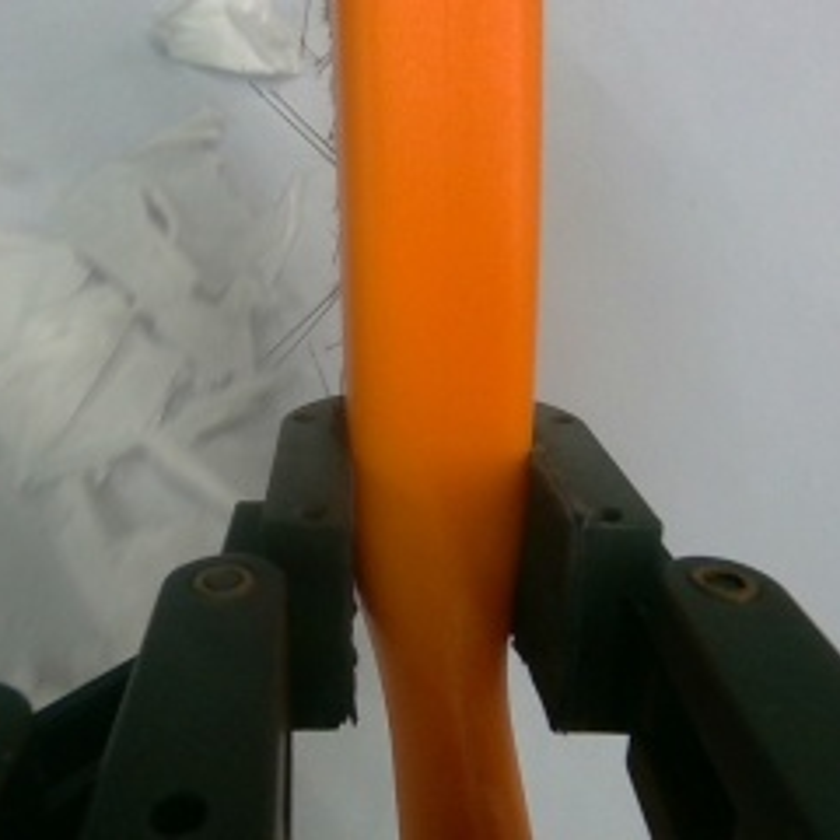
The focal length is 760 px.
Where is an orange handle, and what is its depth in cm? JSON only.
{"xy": [439, 57], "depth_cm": 7.6}
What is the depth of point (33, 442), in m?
0.20
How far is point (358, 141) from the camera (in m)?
0.08
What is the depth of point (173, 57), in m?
0.22
